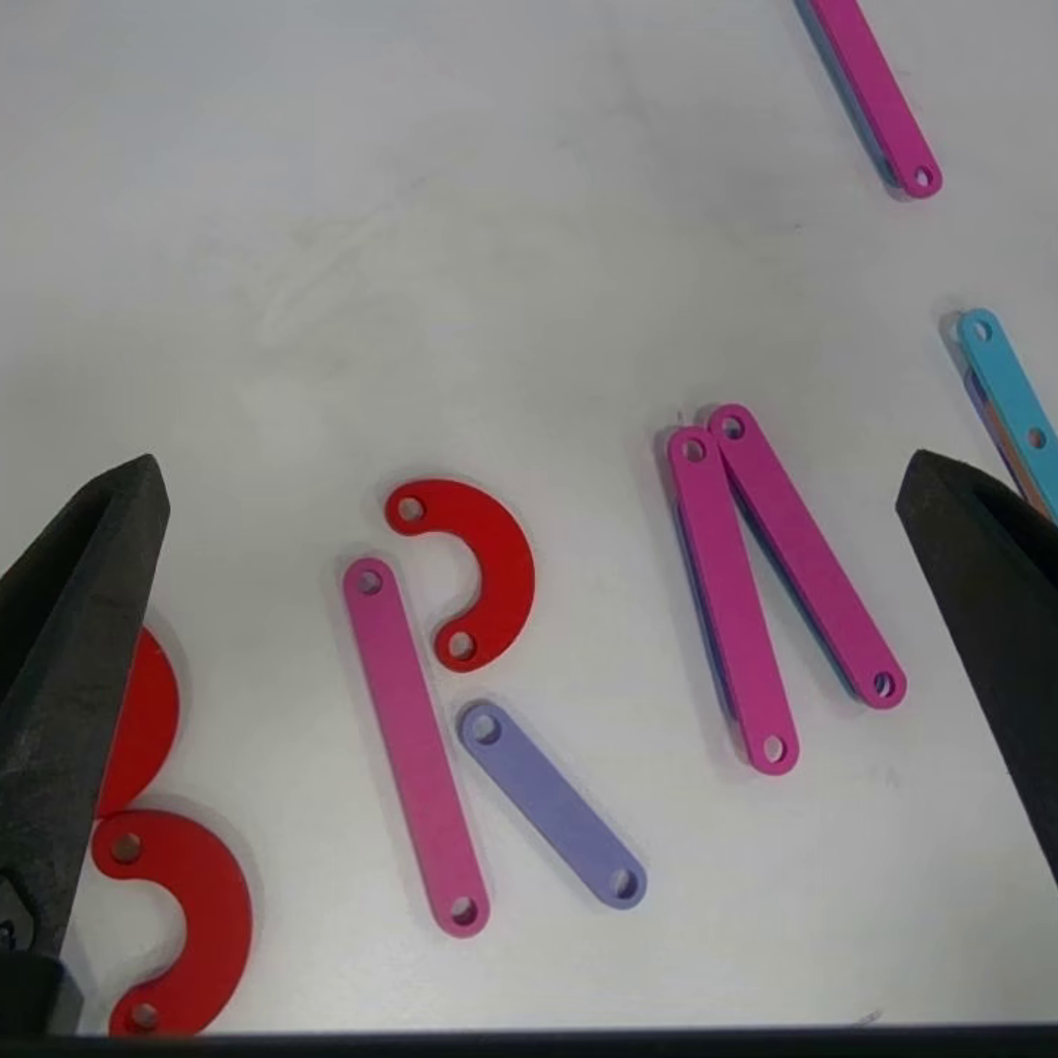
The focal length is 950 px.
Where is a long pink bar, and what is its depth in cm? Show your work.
Position in the image: (786, 523)
Opposite edges: (718, 409), (892, 706)
Size in the image = sqrt((892 - 718)^2 + (706 - 409)^2) = 344 px
Real size: about 12.9 cm
Distance = focal length * real size / size in the image = 950 * 12.9 / 344 = 35.6 cm
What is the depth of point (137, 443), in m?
0.32
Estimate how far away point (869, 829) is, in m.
0.35
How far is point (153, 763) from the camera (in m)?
0.30
